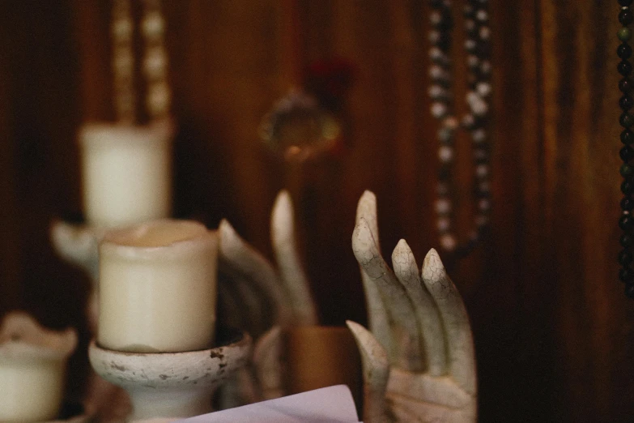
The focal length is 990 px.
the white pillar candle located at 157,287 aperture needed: 71 mm
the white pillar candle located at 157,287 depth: 579 mm
